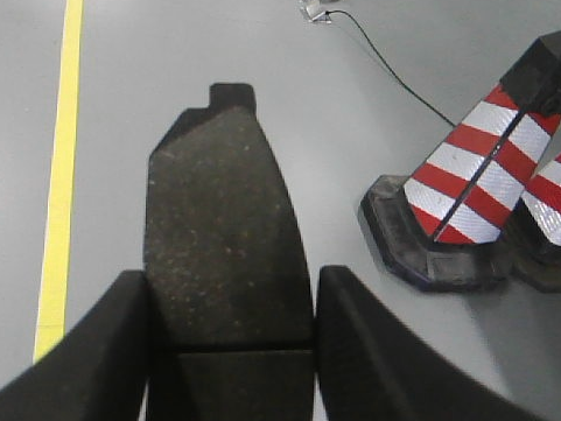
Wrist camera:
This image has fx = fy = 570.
Work out how far pixel column 412, row 346 is from the camera's viewpoint. In feet, please. Return JSON. Answer: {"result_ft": 0.3}
So how far away from us is pixel column 191, row 399 in this picture? In feet, please. Return JSON. Answer: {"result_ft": 0.4}
Report the depth value at pixel column 507, row 253. In feet, please. Return JSON. Answer: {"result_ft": 5.2}
How far is pixel column 528, row 314 from where the picture was taken? In feet, please. Return JSON. Answer: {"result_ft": 5.1}
If you measured straight from pixel column 47, row 23 to pixel column 507, row 253 with a ruler, what would you get? In feet, please. Return JSON. Answer: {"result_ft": 5.2}
which one closer to camera, pixel column 444, row 251 or pixel column 172, row 217? Return JSON. Answer: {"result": "pixel column 172, row 217"}
How far away does pixel column 47, row 23 sit from the point where this was shot? In feet, please. Return JSON. Answer: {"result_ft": 6.1}
How far is pixel column 444, row 251 located from pixel column 412, row 346? In feet, please. Return JSON. Answer: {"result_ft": 4.9}
